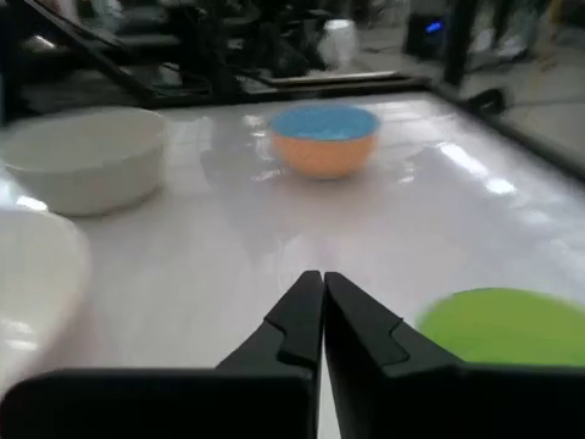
(1) What distance is there between pixel <540, 70> and pixel <107, 242> (cm)?
Solution: 406.7 centimetres
(2) Give me the depth of pixel <373, 165>. I need it in cm.
Solution: 49.3 centimetres
(3) Pixel <540, 70> nearer to the lens than pixel <539, 96>?
Solution: no
(4) how far between pixel <132, 162> and pixel <539, 96>
I need it in cm.
Solution: 333.8 centimetres
